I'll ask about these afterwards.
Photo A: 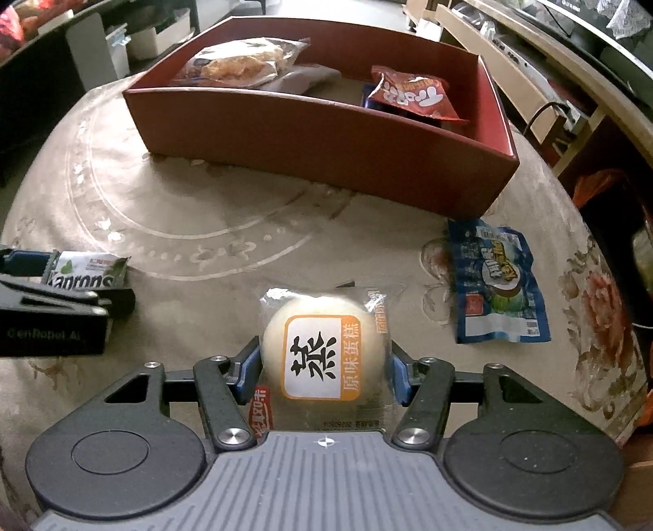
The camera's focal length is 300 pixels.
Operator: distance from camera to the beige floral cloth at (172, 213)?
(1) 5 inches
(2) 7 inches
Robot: (2)
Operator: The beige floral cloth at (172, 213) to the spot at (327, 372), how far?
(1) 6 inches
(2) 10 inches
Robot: (1)
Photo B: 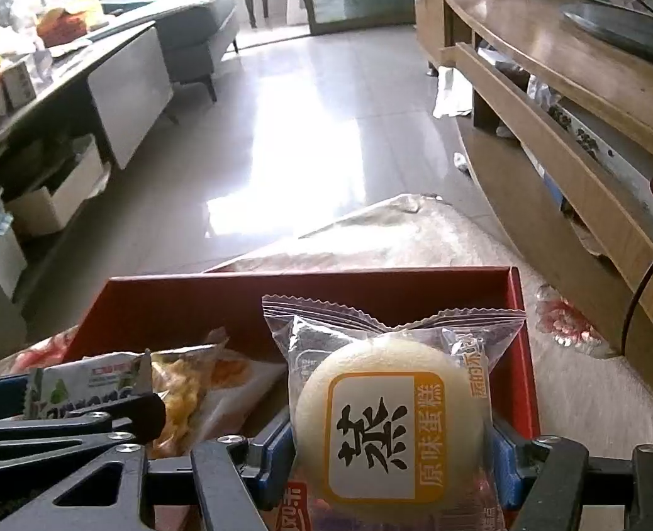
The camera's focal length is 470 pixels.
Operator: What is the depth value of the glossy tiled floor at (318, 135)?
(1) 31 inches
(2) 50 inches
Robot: (2)
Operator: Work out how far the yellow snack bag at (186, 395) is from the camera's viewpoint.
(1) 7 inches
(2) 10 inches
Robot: (2)
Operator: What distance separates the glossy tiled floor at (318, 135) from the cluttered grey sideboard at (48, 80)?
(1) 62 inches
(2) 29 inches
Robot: (2)
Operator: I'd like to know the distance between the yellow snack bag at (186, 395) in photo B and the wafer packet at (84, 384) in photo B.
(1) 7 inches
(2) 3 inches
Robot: (2)
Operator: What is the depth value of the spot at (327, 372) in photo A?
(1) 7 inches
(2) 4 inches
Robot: (2)
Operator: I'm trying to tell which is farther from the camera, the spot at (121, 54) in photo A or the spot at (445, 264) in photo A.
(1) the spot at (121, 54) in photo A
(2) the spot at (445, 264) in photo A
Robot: (1)
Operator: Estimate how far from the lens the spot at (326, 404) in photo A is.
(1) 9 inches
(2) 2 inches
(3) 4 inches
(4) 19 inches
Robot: (3)
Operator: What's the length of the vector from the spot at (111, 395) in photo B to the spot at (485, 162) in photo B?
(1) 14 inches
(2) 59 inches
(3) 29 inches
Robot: (3)
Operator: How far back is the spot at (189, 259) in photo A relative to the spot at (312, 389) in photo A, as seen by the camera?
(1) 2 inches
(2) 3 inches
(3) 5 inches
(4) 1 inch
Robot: (2)
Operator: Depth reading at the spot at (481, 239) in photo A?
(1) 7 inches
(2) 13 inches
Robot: (1)
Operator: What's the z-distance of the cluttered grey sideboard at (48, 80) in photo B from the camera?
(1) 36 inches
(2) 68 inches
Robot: (1)
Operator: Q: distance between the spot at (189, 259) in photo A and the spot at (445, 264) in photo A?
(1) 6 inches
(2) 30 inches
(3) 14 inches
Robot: (1)
